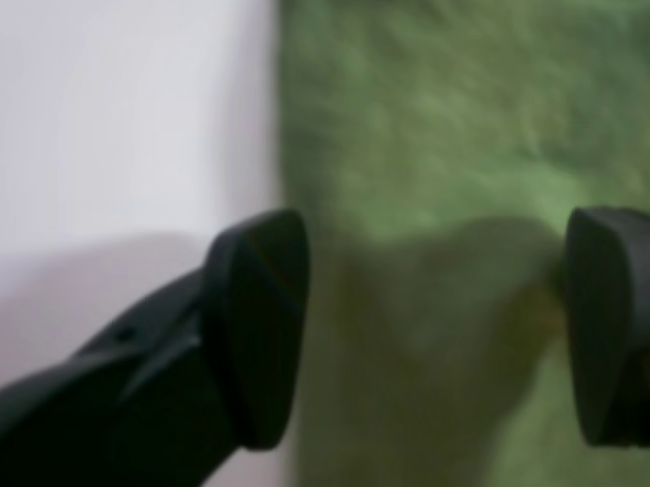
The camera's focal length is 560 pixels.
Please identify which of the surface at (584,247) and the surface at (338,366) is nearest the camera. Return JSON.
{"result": "surface at (584,247)"}

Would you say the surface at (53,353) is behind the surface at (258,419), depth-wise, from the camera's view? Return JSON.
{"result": true}

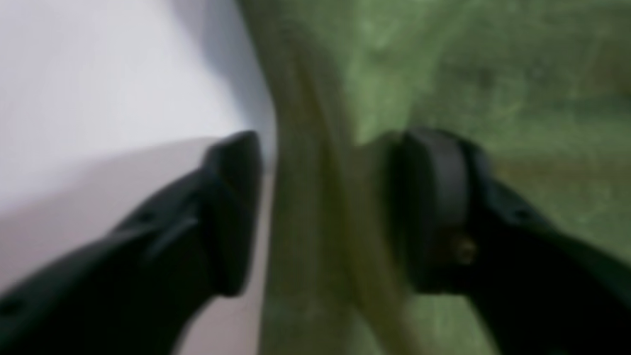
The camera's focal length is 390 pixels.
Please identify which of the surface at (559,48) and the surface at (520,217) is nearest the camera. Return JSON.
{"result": "surface at (520,217)"}

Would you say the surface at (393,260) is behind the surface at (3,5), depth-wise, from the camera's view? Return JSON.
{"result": false}

